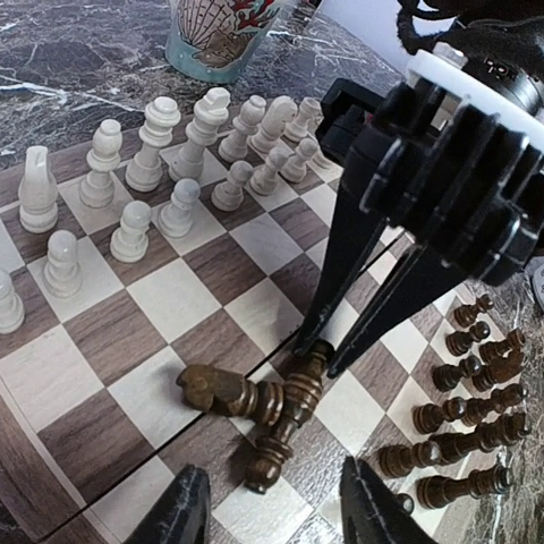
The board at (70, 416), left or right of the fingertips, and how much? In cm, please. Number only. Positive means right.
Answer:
-7.0
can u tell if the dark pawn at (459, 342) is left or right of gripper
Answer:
right
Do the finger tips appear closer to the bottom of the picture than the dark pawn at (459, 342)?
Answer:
yes
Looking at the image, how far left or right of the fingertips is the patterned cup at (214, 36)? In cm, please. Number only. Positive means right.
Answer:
-4.5
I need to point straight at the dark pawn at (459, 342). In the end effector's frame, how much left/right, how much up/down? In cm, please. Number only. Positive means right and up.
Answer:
(11.4, -3.9)
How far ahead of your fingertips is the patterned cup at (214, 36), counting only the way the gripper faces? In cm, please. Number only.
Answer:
25.5
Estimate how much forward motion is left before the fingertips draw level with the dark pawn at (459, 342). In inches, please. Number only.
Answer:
4.6
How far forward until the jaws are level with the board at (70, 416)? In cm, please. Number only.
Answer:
2.3
